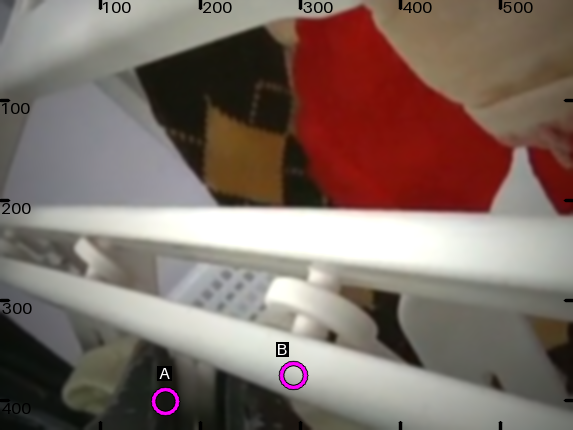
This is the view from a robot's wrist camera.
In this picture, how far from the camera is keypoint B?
9.8 centimeters
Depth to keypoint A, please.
11.2 centimeters
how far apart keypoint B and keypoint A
2.2 centimeters
